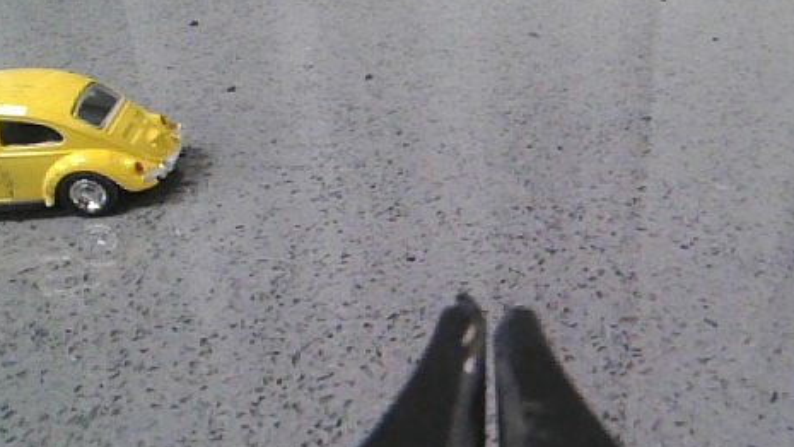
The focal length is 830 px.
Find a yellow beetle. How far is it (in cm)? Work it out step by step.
Location: (50, 137)
Edge pixels: (52, 204), (61, 72)
Size in pixels = sqrt((61 - 52)^2 + (204 - 72)^2) = 132 px
Real size: about 4.6 cm
Depth = focal length * real size / size in pixels = 830 * 4.6 / 132 = 28.9 cm
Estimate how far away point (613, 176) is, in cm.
29.9
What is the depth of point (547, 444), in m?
0.079
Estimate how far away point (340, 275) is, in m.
0.252
